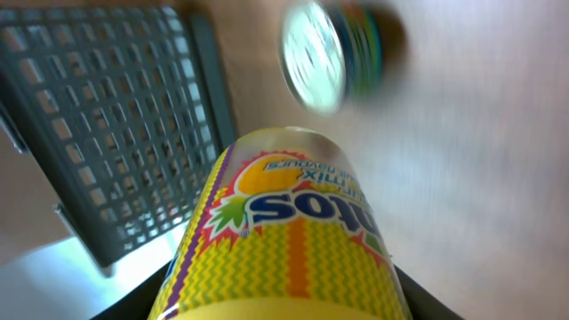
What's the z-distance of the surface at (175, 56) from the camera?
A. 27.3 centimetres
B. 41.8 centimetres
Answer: B
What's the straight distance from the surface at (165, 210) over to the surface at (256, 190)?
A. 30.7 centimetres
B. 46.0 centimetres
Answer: B
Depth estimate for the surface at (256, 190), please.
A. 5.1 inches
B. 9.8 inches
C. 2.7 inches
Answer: C
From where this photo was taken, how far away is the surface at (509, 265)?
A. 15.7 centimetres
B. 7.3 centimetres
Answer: A
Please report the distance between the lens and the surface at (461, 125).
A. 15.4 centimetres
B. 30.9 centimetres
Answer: A
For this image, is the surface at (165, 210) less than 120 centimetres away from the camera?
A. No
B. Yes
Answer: B
